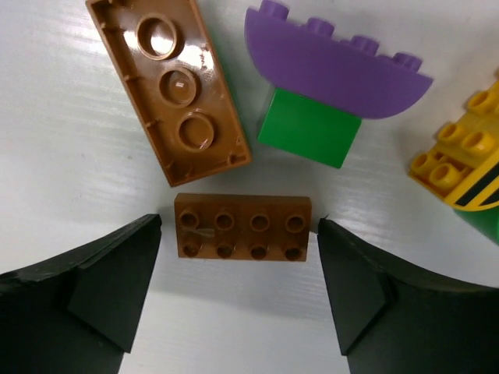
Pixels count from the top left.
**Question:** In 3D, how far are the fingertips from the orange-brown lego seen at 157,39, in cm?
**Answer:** 8.6 cm

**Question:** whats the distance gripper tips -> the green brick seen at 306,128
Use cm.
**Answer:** 6.4 cm

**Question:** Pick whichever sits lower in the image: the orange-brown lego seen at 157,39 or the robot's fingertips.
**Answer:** the robot's fingertips

